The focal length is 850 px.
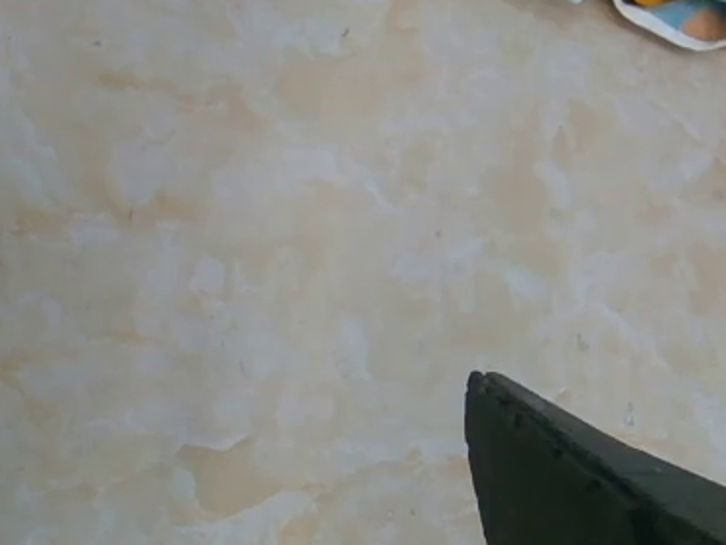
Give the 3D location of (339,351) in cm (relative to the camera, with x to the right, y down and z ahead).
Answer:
(-1.1, 3.2, 35.3)

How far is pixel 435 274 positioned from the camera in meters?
0.382

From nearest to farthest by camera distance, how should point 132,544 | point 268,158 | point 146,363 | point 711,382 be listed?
point 132,544 < point 146,363 < point 268,158 < point 711,382

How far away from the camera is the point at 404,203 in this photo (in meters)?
0.386

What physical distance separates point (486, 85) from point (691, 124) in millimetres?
119

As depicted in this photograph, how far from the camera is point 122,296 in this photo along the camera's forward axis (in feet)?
1.055

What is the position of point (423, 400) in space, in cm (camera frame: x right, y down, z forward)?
(2.4, 5.3, 36.3)

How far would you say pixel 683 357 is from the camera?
425 mm

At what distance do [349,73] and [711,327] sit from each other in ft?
0.693

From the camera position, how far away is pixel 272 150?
36.6cm

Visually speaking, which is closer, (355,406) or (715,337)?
(355,406)

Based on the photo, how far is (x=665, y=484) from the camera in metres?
0.102

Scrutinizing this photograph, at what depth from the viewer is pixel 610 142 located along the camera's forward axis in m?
0.445

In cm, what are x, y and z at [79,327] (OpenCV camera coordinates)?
(-10.8, 2.1, 31.1)

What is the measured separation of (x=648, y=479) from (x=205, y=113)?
11.37 inches

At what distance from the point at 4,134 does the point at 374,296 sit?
166 mm

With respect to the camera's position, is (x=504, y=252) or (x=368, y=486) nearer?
(x=368, y=486)

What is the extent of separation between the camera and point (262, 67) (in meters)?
0.376

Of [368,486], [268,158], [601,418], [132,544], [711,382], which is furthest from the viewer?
[711,382]

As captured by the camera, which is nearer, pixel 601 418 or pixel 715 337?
pixel 601 418

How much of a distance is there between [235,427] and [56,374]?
0.072 metres

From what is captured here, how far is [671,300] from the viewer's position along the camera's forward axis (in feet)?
1.418

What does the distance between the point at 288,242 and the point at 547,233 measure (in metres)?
0.129
